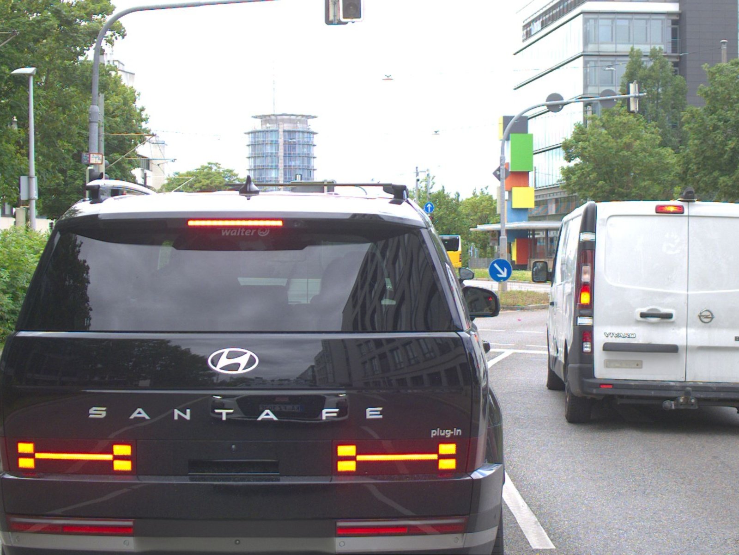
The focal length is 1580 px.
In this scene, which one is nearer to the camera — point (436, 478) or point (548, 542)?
point (436, 478)

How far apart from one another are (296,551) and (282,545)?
79 millimetres

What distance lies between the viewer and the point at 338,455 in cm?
514

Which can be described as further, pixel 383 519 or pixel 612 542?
pixel 612 542

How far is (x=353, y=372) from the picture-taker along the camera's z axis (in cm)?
561

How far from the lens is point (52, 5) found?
165ft

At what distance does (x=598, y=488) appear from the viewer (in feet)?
34.2

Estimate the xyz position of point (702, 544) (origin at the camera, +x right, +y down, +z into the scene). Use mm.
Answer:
(1750, 1393, 8330)

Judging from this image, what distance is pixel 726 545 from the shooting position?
8.23 m

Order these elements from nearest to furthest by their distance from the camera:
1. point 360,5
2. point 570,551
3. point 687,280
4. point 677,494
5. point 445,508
1. point 445,508
2. point 570,551
3. point 677,494
4. point 687,280
5. point 360,5

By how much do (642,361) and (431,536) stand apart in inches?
320

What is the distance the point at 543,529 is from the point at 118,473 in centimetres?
393

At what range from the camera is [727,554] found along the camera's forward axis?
26.2 feet

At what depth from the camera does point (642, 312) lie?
42.6ft

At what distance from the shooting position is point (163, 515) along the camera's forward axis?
5219 millimetres

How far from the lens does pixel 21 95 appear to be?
164ft

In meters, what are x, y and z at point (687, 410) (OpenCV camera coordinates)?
(2.59, 1.08, 12.92)

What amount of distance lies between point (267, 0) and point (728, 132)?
40.8 m

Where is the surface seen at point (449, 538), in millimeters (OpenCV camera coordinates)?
(262, 847, 5192)

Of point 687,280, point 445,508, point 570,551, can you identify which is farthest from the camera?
point 687,280

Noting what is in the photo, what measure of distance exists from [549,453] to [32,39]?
3798 centimetres

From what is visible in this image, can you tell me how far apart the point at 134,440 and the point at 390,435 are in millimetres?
838
